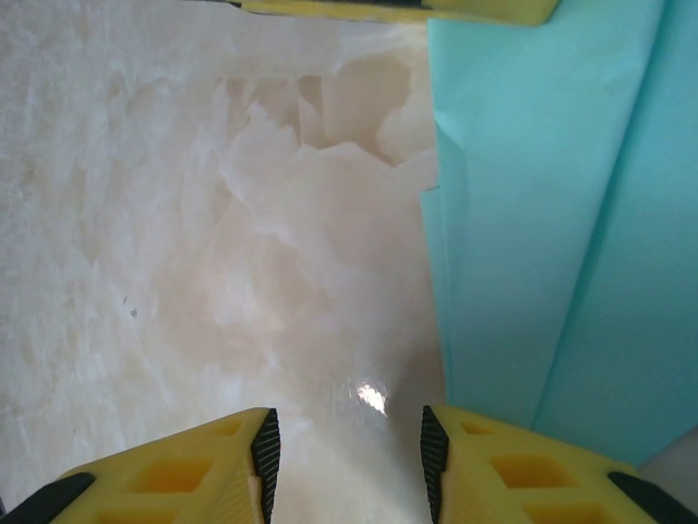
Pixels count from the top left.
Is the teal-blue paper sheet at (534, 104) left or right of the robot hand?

right

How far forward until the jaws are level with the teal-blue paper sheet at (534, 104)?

2.5 centimeters from the fingertips.

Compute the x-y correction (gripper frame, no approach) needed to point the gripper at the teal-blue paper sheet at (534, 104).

You'd move 3.8 centimeters right and 6.4 centimeters up.

